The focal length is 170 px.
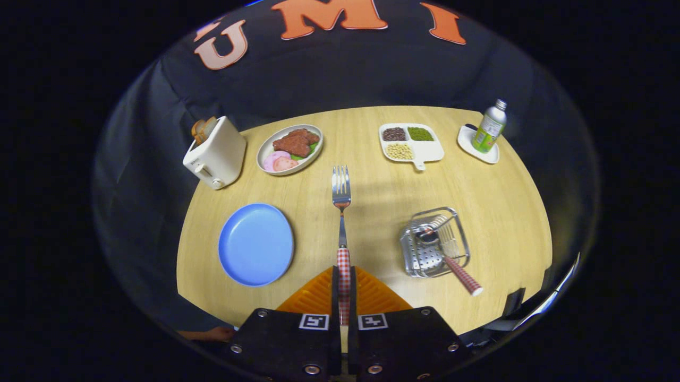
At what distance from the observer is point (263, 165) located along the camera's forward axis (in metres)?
0.439

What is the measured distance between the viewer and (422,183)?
13.41 inches

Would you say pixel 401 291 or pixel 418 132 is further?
pixel 418 132

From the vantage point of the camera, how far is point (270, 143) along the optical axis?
1.575 ft

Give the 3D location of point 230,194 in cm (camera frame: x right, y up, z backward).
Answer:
(-32.7, 1.2, -42.1)

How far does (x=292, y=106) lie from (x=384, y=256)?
2.357ft

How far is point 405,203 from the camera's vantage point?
12.79 inches

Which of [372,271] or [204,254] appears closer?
[372,271]

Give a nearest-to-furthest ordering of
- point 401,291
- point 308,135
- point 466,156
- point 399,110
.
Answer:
point 401,291, point 466,156, point 308,135, point 399,110

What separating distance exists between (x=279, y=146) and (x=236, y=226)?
27.9 cm

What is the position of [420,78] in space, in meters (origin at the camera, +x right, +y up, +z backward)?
(0.268, 0.488, -0.428)

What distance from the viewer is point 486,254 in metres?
0.237

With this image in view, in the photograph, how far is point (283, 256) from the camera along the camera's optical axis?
303 mm

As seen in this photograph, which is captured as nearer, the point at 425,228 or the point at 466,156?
the point at 425,228

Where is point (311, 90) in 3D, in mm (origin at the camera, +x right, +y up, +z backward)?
(-127, 474, -538)

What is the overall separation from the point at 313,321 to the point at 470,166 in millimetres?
450

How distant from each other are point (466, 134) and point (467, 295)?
46.0cm

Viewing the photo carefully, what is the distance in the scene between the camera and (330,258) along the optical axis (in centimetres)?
29.7

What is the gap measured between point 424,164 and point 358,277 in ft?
1.108

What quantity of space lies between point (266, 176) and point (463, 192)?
1.575 feet

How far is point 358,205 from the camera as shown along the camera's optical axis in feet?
1.122

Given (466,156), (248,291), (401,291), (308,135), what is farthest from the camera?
(308,135)

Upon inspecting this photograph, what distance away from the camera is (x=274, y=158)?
1.438 feet
